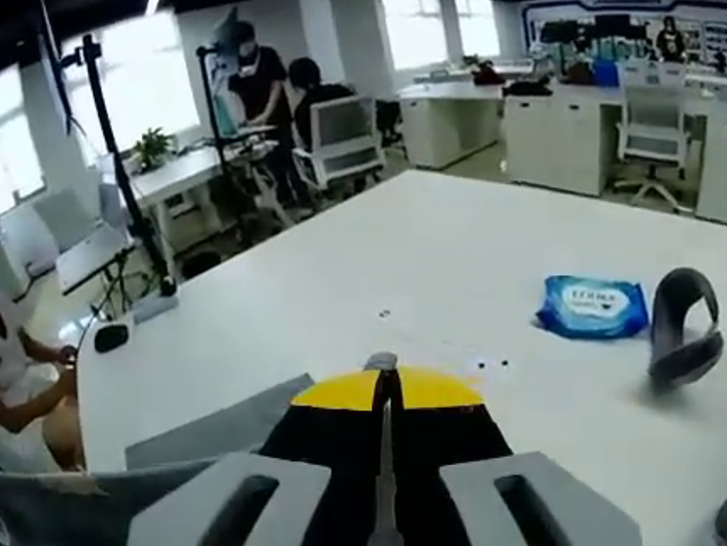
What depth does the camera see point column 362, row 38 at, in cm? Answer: 389.6cm
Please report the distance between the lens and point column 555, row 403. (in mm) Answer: 386mm
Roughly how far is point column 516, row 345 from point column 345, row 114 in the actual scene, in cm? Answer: 197.4cm
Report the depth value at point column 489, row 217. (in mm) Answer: 828mm
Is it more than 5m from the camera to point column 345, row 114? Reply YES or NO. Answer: NO
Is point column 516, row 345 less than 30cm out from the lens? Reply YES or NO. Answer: NO
